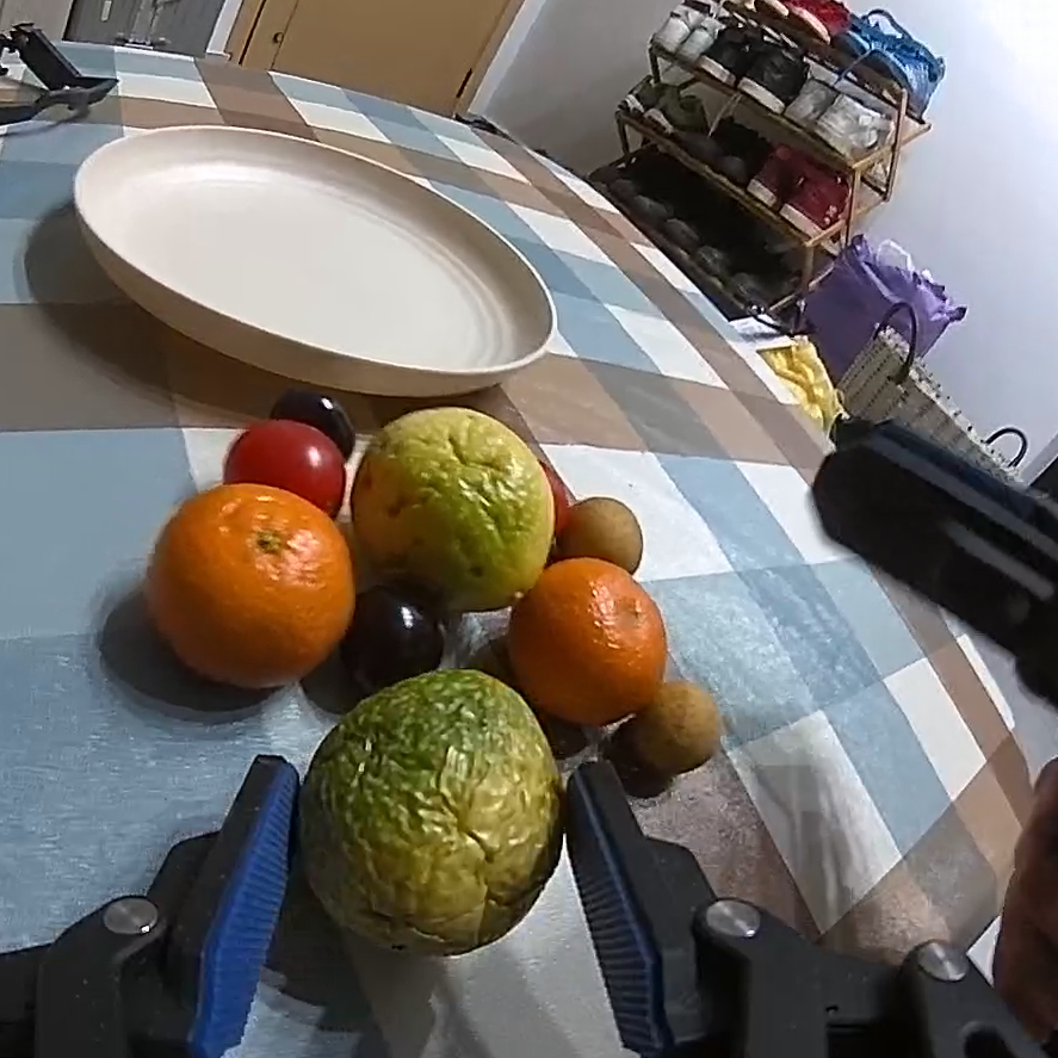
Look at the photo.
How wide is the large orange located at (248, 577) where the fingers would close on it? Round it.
4 centimetres
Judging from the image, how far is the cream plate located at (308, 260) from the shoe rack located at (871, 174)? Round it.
164 centimetres
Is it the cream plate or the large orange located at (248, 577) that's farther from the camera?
the cream plate
